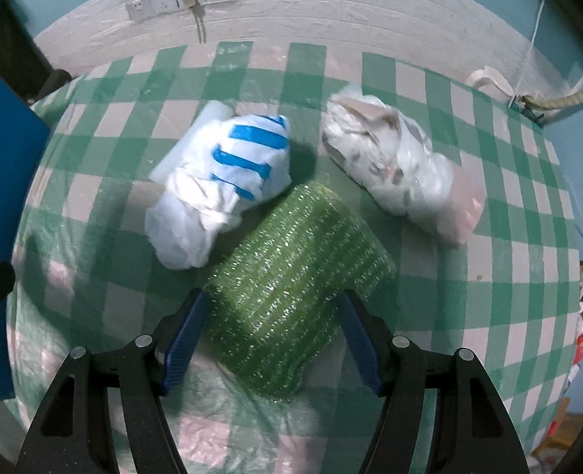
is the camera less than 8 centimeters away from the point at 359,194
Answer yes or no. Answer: no
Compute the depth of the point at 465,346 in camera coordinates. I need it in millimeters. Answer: 125 millimeters
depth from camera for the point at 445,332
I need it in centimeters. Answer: 12.8 centimeters
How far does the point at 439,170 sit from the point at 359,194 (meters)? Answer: 0.053 meters
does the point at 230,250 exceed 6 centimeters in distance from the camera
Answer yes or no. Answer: yes
